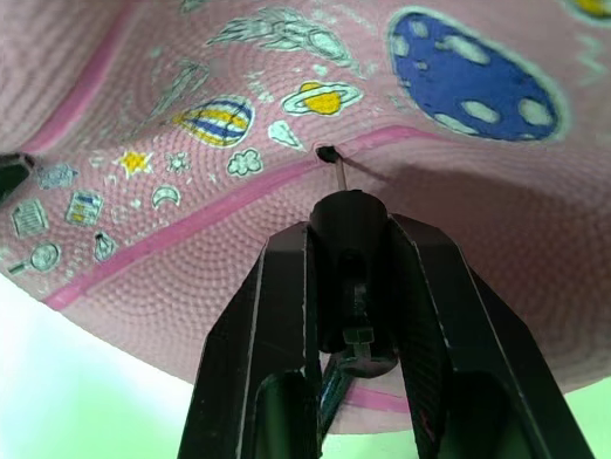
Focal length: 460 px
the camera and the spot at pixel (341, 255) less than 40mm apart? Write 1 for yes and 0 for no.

0

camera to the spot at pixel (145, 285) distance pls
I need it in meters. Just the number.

0.13

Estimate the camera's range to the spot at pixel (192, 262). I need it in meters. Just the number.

0.13

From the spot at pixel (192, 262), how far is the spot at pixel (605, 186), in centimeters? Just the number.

10

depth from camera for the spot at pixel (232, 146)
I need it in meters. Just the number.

0.12

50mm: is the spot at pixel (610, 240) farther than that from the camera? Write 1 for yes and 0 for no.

1

